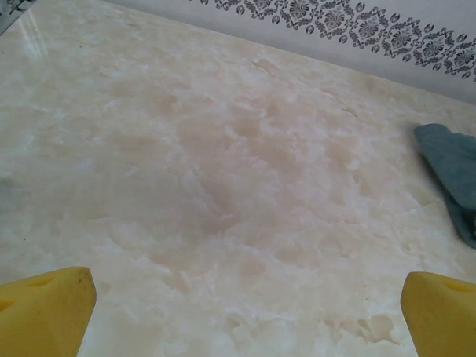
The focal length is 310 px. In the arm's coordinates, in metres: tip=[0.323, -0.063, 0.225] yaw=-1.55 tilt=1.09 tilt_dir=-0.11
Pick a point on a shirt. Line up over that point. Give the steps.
Shirt: at (465, 182)
Going straight down, the gripper lands at: (185, 352)
Offset right in the picture ≈ 0.350 m
Offset up in the picture ≈ 0.209 m
Picture right, in the arm's axes = (cos(yaw), sin(yaw)) = (cos(-1.55), sin(-1.55)) = (0.021, -1.000)
Picture up, in the arm's axes = (-sin(yaw), cos(yaw)) = (1.000, 0.021)
Move = offset right × picture right + offset up × picture up = 0.350 × (0.021, -1.000) + 0.209 × (1.000, 0.021) = (0.216, -0.346) m
Target = tip + move = (0.323, -0.063) + (0.216, -0.346) = (0.539, -0.409) m
Length of the move = √(0.216² + (-0.346)²) = 0.408 m
Already lined up (within 0.02 m)? 0.408 ≥ 0.02, so no
